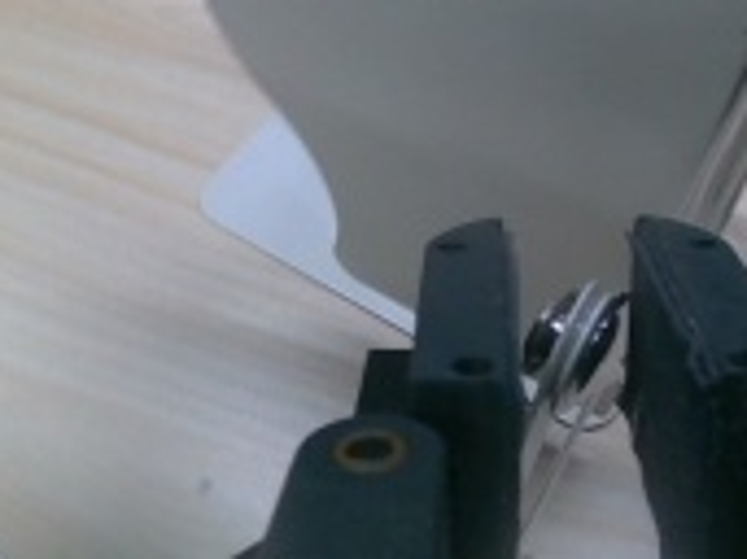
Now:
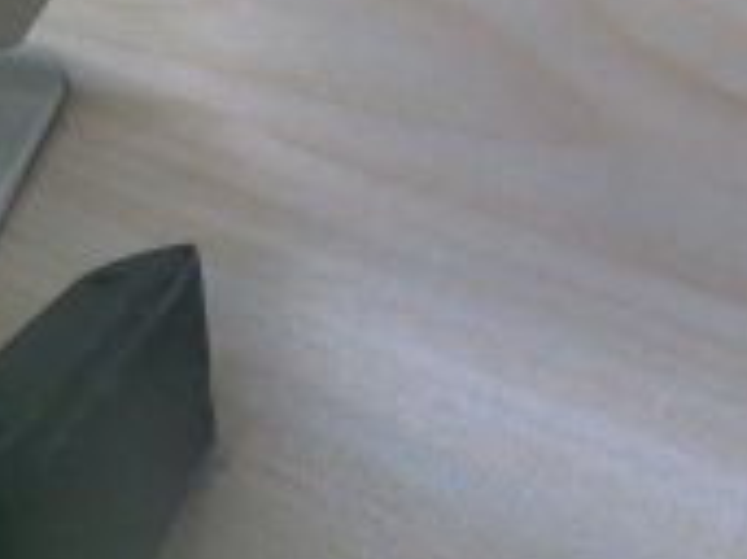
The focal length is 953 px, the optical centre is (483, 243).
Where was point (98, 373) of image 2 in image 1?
on the gripper
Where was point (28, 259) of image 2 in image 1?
out of view
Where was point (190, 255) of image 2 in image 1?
out of view
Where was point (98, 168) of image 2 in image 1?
out of view
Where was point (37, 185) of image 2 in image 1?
out of view
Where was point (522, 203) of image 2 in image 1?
out of view
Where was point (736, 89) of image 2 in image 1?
out of view
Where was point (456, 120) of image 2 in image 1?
out of view
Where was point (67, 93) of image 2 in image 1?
out of view
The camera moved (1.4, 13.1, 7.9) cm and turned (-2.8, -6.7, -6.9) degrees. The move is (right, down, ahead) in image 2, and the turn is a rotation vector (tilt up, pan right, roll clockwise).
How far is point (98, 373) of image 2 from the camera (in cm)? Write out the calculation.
Match in image 1: it moves with the camera, so can't triangulate
Estimated depth ≈ 6.7 cm
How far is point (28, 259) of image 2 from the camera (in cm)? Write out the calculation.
Match in image 1: out of view, so can't triangulate
Estimated depth ≈ 11.4 cm
